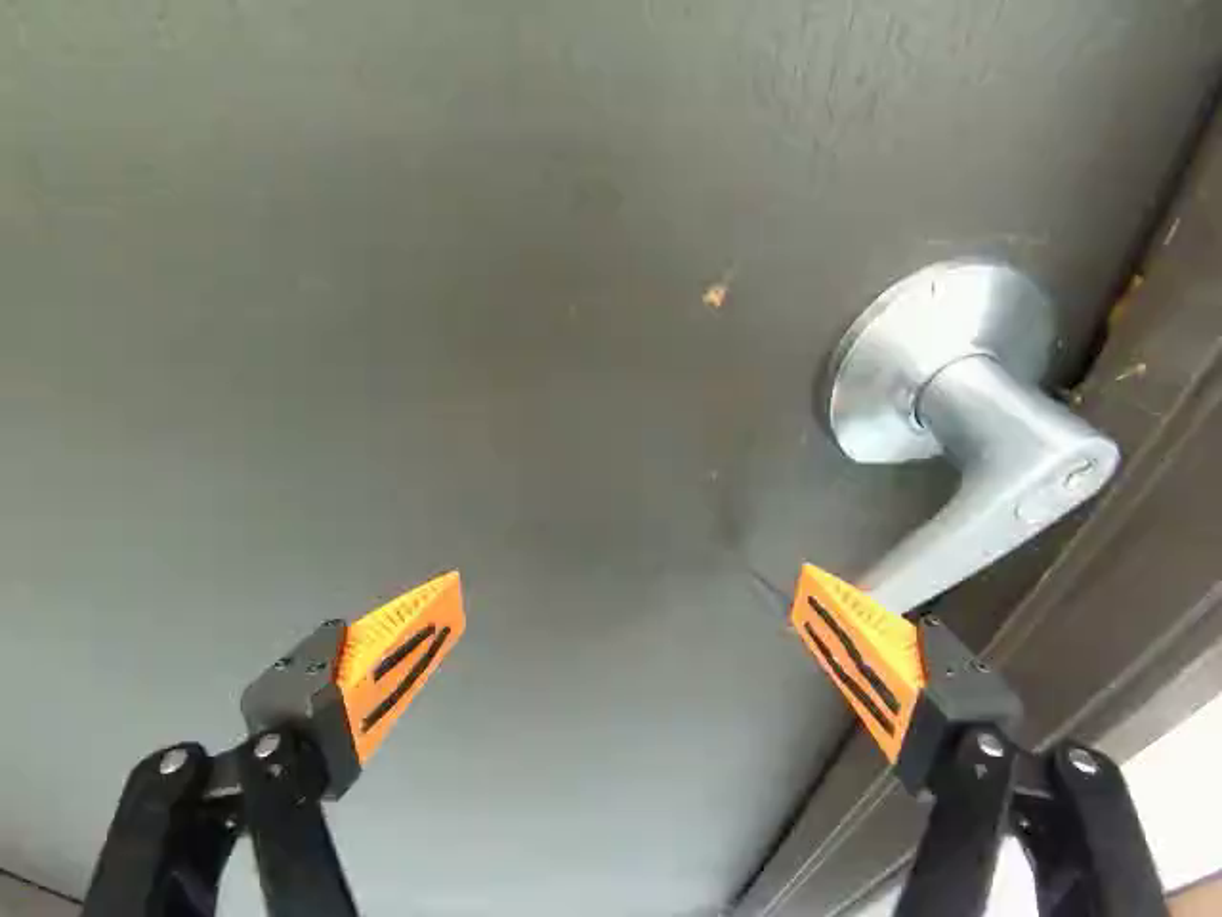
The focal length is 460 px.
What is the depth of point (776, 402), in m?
0.178
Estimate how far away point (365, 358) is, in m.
0.158
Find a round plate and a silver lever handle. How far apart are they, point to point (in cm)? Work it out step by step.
Round plate: pixel (951, 310), depth ≈ 15.3 cm
Silver lever handle: pixel (940, 367), depth ≈ 15.8 cm
Gap in the image plane ≈ 1.8 cm
Depth gap = 15.8 - 15.3 = 0.5 cm
Total distance = sqrt(gap in the image plane^2 + depth gap^2) = sqrt(1.8^2 + 0.5^2) = 1.9 cm
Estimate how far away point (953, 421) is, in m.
0.152
